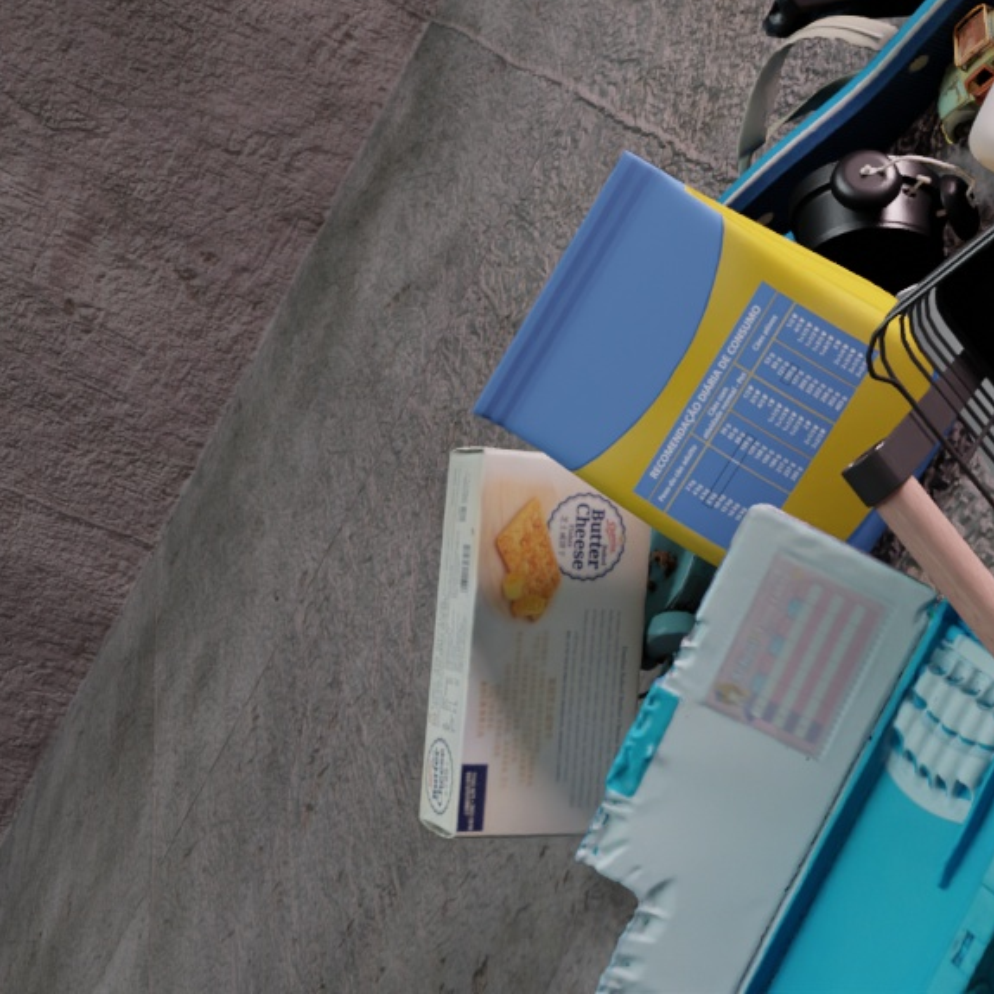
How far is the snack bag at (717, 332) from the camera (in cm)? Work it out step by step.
Opposite edges: (526, 316), (882, 527)
True size ≈ 20.9 cm
Size in pixels = √((882 − 526)² + (527 − 316)²) = 414 px
Focal length ≈ 1590 px
Depth = focal length × true size ÷ size in pixels = 1590 × 20.9 ÷ 414 = 80.3 cm
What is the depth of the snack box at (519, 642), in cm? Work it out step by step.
Opposite edges: (541, 452), (509, 835)
True size ≈ 21.4 cm
Size in pixels = √((541 − 509)² + (835 − 452)²) = 384 px
Depth = focal length × true size ÷ size in pixels = 1590 × 21.4 ÷ 384 = 88.6 cm
